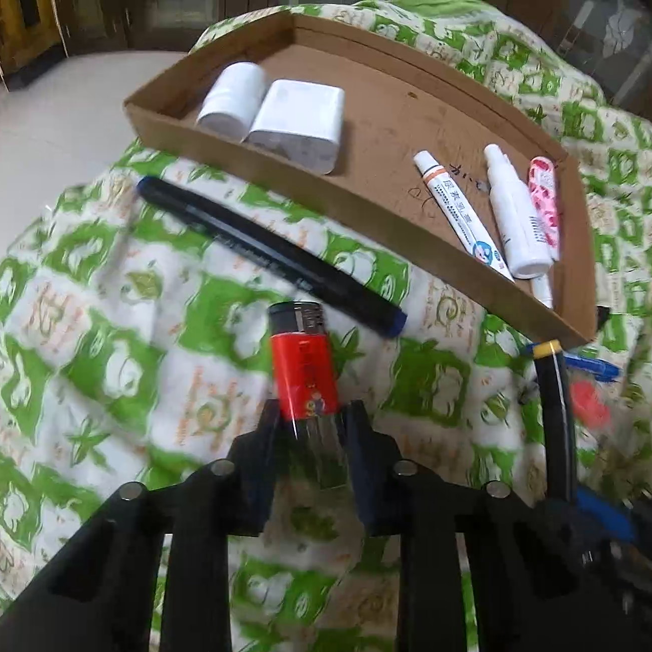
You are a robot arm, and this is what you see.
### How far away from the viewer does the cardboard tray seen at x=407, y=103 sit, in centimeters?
19 cm.

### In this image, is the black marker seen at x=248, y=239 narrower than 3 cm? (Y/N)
Y.

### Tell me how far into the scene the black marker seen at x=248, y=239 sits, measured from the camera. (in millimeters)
132 mm.

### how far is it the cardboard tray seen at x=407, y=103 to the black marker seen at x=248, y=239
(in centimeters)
19 cm.

